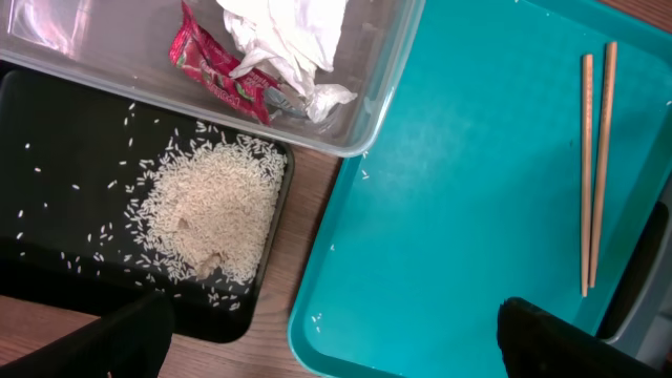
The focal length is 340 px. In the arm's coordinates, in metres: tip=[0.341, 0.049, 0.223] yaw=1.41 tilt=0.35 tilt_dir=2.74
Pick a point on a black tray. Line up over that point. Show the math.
Black tray: pixel (61, 116)
Going straight down, the gripper lands at: (316, 198)
Gap right in the image ~ -0.223 m
Gap up in the image ~ 0.073 m
Image right, in the arm's axes = (cos(yaw), sin(yaw)) = (cos(1.41), sin(1.41)) = (0.160, 0.987)
Image up, in the arm's axes = (-sin(yaw), cos(yaw)) = (-0.987, 0.160)
Move = gap right * image right + gap up * image up = -0.223 * (0.160, 0.987) + 0.073 * (-0.987, 0.160) = (-0.108, -0.208) m
Target = tip + move = (0.341, 0.049) + (-0.108, -0.208) = (0.233, -0.159) m
Length of the move = sqrt((-0.108)**2 + (-0.208)**2) = 0.234 m
Lined up before the move (within 0.02 m)? 0.234 >= 0.02, so no
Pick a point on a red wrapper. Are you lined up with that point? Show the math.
Red wrapper: pixel (200, 57)
Going straight down, the gripper lands at: (316, 198)
Gap right in the image ~ -0.088 m
Gap up in the image ~ 0.113 m
Image right, in the arm's axes = (cos(yaw), sin(yaw)) = (cos(1.41), sin(1.41)) = (0.160, 0.987)
Image up, in the arm's axes = (-sin(yaw), cos(yaw)) = (-0.987, 0.160)
Move = gap right * image right + gap up * image up = -0.088 * (0.160, 0.987) + 0.113 * (-0.987, 0.160) = (-0.126, -0.069) m
Target = tip + move = (0.341, 0.049) + (-0.126, -0.069) = (0.215, -0.020) m
Length of the move = sqrt((-0.126)**2 + (-0.069)**2) = 0.144 m
Lined up (within 0.02 m)? 0.144 >= 0.02, so no
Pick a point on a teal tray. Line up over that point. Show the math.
Teal tray: pixel (448, 232)
Going straight down, the gripper lands at: (316, 198)
Gap right in the image ~ 0.129 m
Gap up in the image ~ -0.034 m
Image right, in the arm's axes = (cos(yaw), sin(yaw)) = (cos(1.41), sin(1.41)) = (0.160, 0.987)
Image up, in the arm's axes = (-sin(yaw), cos(yaw)) = (-0.987, 0.160)
Move = gap right * image right + gap up * image up = 0.129 * (0.160, 0.987) + (-0.034) * (-0.987, 0.160) = (0.054, 0.122) m
Target = tip + move = (0.341, 0.049) + (0.054, 0.122) = (0.395, 0.171) m
Length of the move = sqrt(0.054**2 + 0.122**2) = 0.133 m
Lined up before the move (within 0.02 m)? 0.133 >= 0.02, so no
